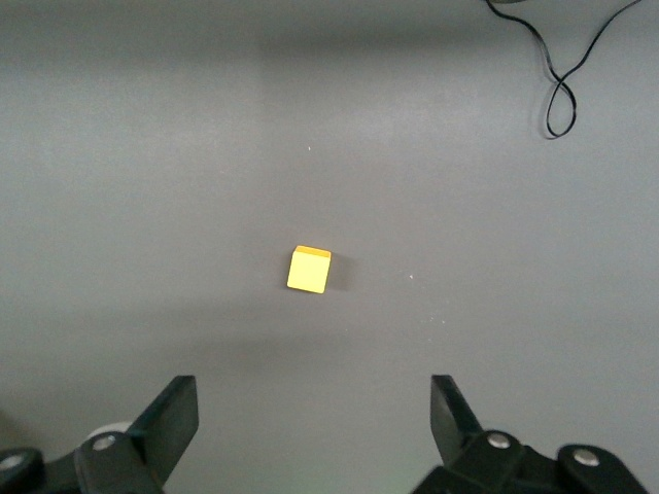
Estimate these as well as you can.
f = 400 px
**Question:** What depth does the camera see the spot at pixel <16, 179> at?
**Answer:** The depth is 57.3 centimeters.

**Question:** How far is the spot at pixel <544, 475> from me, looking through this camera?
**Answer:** It's about 9.8 centimeters away.

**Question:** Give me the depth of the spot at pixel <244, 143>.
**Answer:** Roughly 55.8 centimeters.

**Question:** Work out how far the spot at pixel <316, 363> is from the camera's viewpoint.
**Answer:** The camera is 61.1 centimeters from the spot at pixel <316, 363>.

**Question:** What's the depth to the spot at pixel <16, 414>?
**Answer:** I'd estimate 63.4 centimeters.

